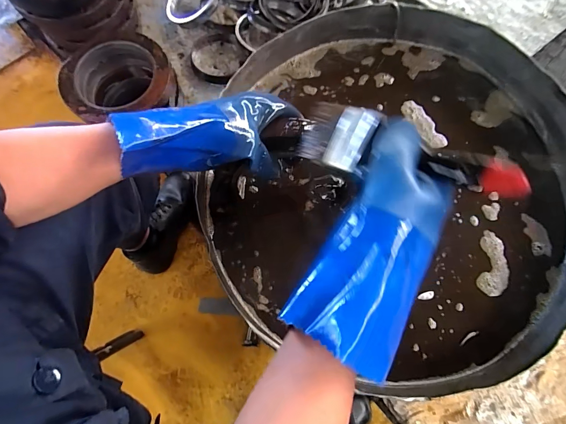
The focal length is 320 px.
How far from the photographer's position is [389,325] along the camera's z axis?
23.5 cm

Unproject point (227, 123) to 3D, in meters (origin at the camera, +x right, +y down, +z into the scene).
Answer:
(-0.059, -0.095, 0.346)

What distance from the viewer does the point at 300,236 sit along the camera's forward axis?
484 mm

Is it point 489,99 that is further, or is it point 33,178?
point 489,99

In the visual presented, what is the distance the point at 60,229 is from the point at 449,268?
0.515 metres

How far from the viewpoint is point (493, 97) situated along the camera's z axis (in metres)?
0.551

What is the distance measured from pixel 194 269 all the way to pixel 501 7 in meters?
1.204

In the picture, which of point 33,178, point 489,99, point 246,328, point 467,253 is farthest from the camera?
point 246,328

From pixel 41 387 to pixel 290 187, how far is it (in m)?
0.371

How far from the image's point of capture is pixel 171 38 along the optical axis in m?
0.973

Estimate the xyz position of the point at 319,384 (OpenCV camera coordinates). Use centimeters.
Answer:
(2.5, 12.1, 22.7)

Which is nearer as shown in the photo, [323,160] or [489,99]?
[323,160]

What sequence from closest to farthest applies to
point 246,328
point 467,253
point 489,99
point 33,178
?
point 33,178 < point 467,253 < point 489,99 < point 246,328

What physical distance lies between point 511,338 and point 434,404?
1.330 feet

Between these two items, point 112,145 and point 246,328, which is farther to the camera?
point 246,328

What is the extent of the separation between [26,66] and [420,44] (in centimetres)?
107.5

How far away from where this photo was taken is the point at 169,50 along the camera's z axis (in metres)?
0.952

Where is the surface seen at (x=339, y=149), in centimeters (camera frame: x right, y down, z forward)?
(5.7, -6.4, 32.9)

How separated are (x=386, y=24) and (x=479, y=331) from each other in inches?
19.85

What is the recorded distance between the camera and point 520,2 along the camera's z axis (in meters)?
1.018

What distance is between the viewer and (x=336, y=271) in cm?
25.0

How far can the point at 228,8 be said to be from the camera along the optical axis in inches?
38.40

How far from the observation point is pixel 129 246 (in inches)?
26.25
